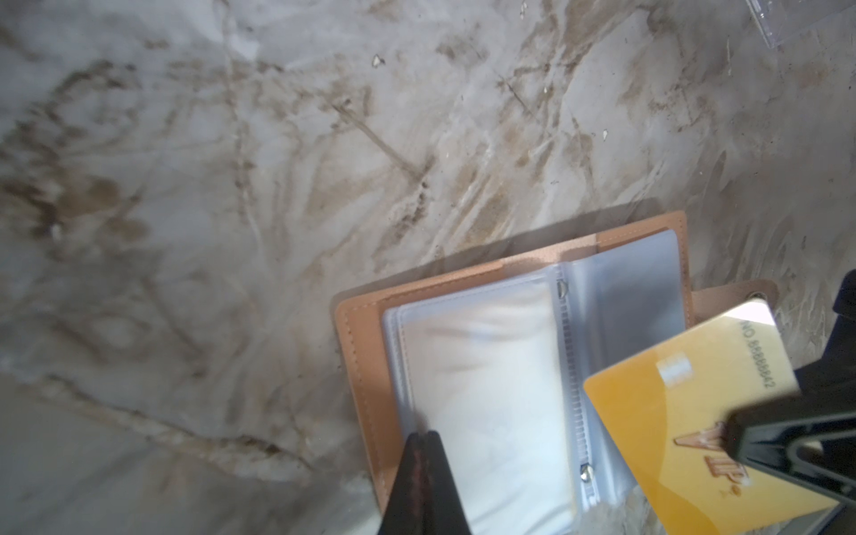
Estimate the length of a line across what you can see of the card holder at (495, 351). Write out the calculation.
True span ≈ 10.0 cm
Edge pixels: (523, 275), (588, 507)
Span in the image = √((588 − 523)² + (507 − 275)²) = 241 px
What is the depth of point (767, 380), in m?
0.095
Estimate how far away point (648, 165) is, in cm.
14.4
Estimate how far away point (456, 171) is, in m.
0.105
